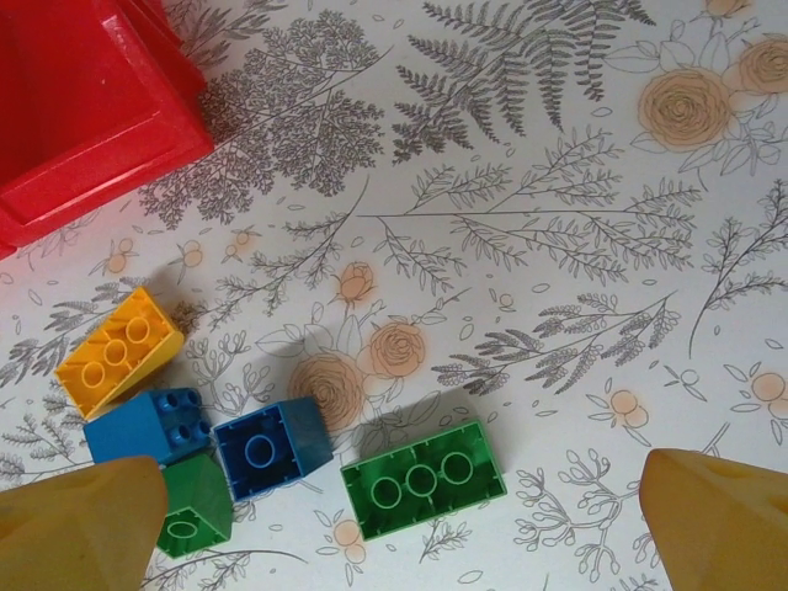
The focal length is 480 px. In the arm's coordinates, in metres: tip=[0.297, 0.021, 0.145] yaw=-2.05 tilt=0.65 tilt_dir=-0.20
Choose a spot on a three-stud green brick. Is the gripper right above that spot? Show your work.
Three-stud green brick: pixel (447, 473)
Spot straight below the gripper: (458, 425)
Offset right in the picture ≈ -0.005 m
Offset up in the picture ≈ -0.019 m
Picture right, in the arm's axes = (cos(yaw), sin(yaw)) = (cos(-2.05), sin(-2.05)) = (-0.461, -0.887)
Picture up, in the arm's axes = (-sin(yaw), cos(yaw)) = (0.887, -0.461)
Move = offset right * picture right + offset up * picture up = -0.005 * (-0.461, -0.887) + (-0.019) * (0.887, -0.461) = (-0.015, 0.013) m
New position = tip + move = (0.297, 0.021) + (-0.015, 0.013) = (0.282, 0.034) m
Length of the move = sqrt((-0.015)^2 + 0.013^2) = 0.01985 m
Lined up (within 0.02 m)? 0.01985 < 0.02, so yes
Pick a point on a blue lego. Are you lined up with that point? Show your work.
Blue lego: pixel (277, 443)
Spot straight below the gripper: (458, 425)
Offset right in the picture ≈ -0.071 m
Offset up in the picture ≈ -0.006 m
Picture right, in the arm's axes = (cos(yaw), sin(yaw)) = (cos(-2.05), sin(-2.05)) = (-0.461, -0.887)
Picture up, in the arm's axes = (-sin(yaw), cos(yaw)) = (0.887, -0.461)
Move = offset right * picture right + offset up * picture up = -0.071 * (-0.461, -0.887) + (-0.006) * (0.887, -0.461) = (0.027, 0.066) m
New position = tip + move = (0.297, 0.021) + (0.027, 0.066) = (0.324, 0.087) m
Length of the move = sqrt(0.027^2 + 0.066^2) = 0.071 m
Lined up (within 0.02 m)? 0.071 >= 0.02, so no
